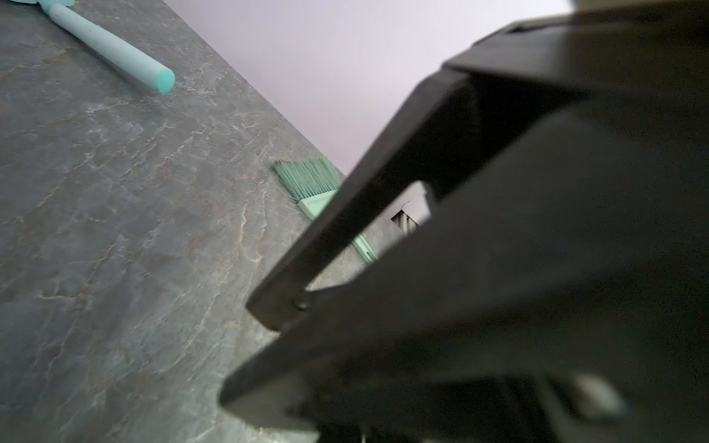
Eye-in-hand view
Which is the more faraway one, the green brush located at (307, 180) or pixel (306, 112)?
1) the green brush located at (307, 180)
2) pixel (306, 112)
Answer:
2)
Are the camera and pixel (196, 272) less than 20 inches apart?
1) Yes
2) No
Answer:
1)
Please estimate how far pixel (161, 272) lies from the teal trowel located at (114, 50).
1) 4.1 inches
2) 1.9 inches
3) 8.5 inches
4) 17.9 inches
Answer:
3)
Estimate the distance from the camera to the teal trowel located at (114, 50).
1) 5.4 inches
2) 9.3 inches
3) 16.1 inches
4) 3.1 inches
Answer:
2)
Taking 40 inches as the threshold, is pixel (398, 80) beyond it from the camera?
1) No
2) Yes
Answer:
1)
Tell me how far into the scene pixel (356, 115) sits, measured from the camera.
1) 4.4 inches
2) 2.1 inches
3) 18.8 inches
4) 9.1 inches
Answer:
3)
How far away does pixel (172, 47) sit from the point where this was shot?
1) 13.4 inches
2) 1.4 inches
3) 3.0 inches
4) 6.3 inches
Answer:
1)
